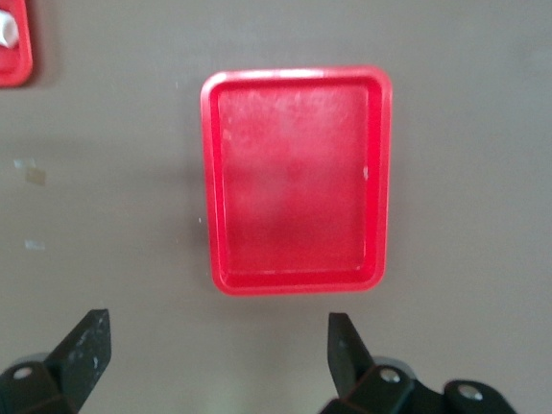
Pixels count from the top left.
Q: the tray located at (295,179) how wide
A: That'd be about 26 cm.
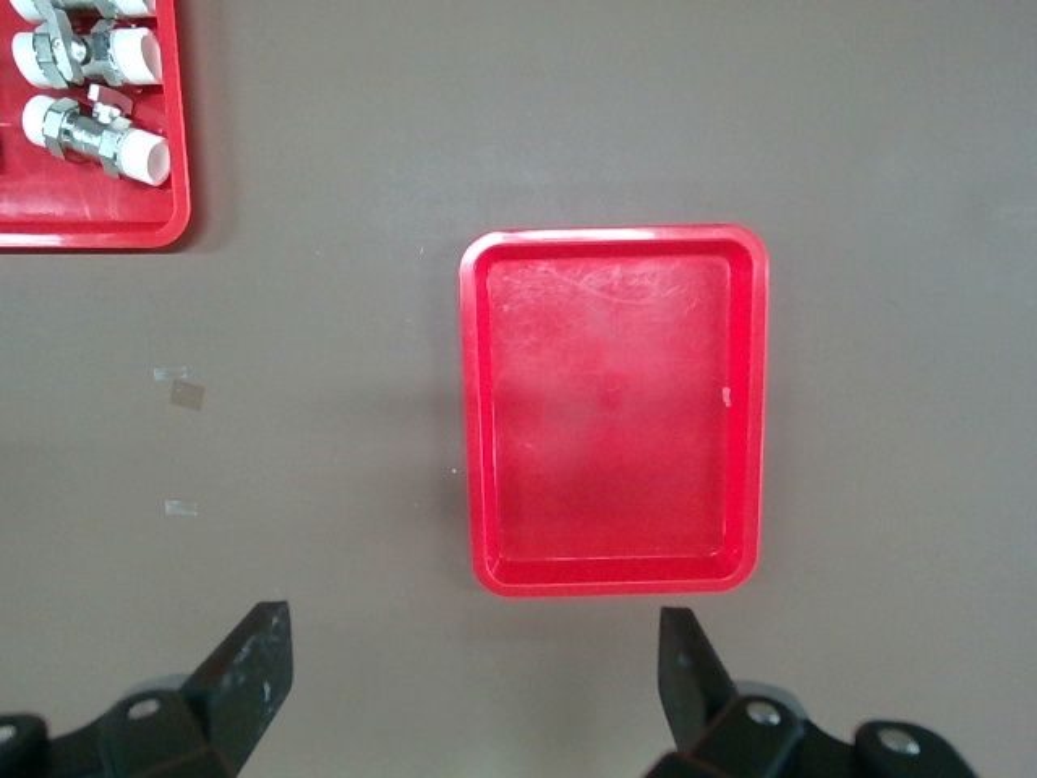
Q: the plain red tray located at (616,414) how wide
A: That'd be about 26 cm.
